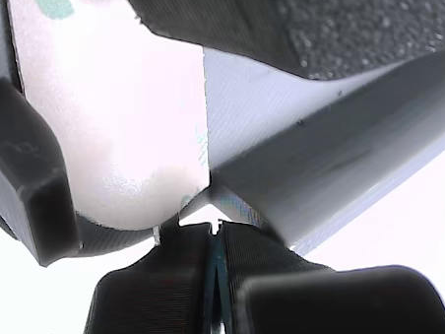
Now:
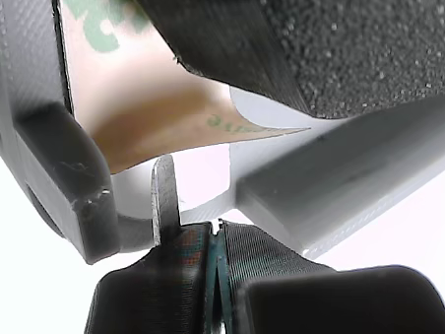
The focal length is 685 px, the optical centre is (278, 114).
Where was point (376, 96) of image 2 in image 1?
[379, 49]
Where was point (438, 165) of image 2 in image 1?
[431, 149]
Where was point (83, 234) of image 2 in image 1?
[33, 230]
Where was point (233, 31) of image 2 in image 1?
out of view
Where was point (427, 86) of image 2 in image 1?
[438, 37]
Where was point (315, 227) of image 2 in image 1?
[301, 220]
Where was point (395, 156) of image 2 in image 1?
[384, 140]
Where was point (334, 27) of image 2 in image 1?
out of view
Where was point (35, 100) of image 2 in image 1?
out of view
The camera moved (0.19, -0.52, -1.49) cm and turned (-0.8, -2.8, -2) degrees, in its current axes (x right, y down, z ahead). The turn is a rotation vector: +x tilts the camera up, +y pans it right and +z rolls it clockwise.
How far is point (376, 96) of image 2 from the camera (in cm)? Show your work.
Same point in image 1: (379, 49)
Lens distortion: small
Without the rotation = (379, 49) rotated by (0.8, 2.8, 2) degrees = (416, 43)
Parallax in y = 43 - 96 = -53 px
Pixels from centre = 43 - 114 = -71 px
Depth = (focal length * move down - pixels from centre * move ahead) / parallax = (685 * (-0.52) - (-71) * (-1.49)) / (-53) = (-356.2 - 105.79) / (-53) = -461.99 / (-53) = 8.7 cm
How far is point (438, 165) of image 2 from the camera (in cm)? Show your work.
Same point in image 1: (431, 149)
Lens distortion: too large to triangulate
Depth: about 15.5 cm
